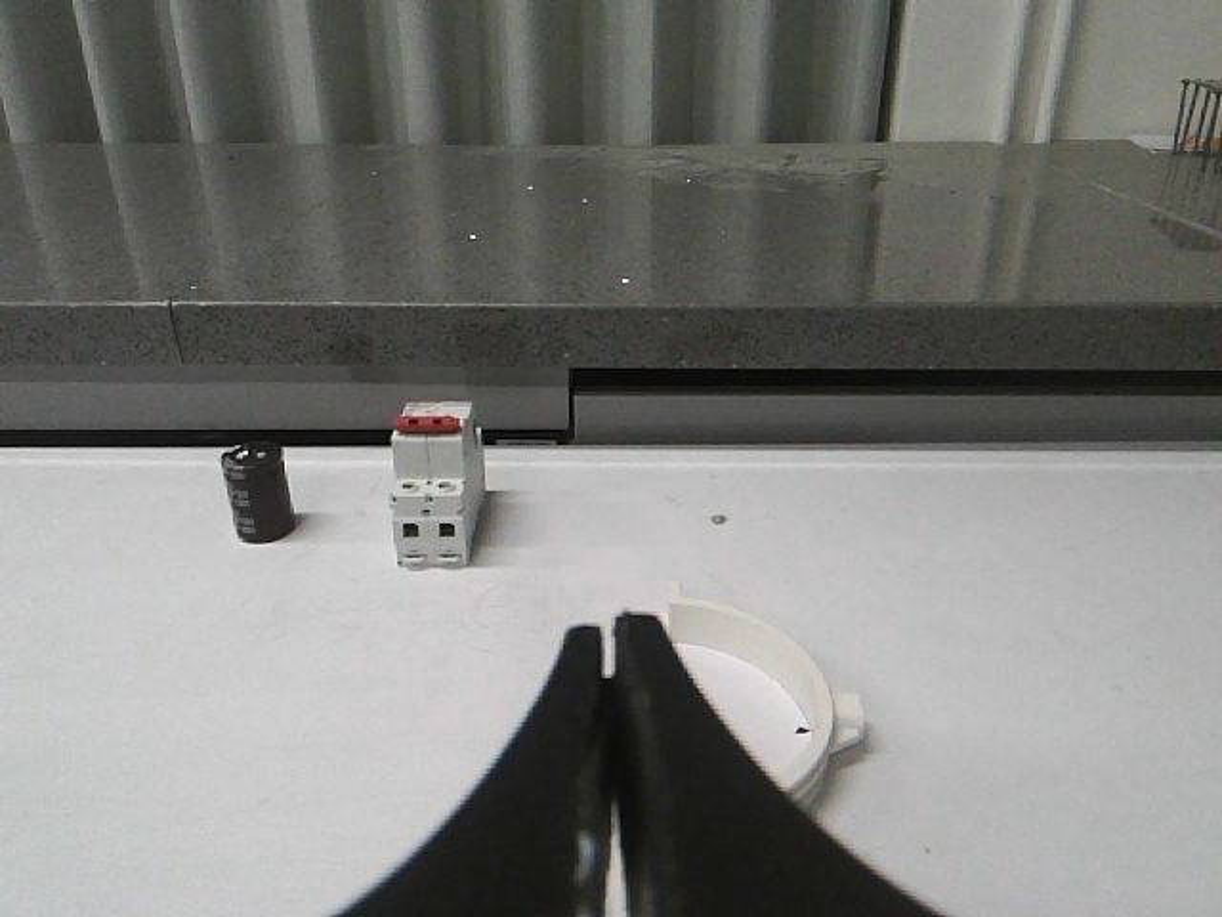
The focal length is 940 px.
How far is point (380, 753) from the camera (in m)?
0.359
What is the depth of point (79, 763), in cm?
35.5
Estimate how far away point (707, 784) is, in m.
0.077
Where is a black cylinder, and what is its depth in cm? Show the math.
Position in the image: (256, 482)
Endpoints: (249, 443), (266, 541)
Apparent size = √((266 − 249)² + (541 − 443)²) = 99 px
Actual size ≈ 5.2 cm
Depth = focal length × actual size ÷ apparent size = 940 × 5.2 ÷ 99 = 49.4 cm
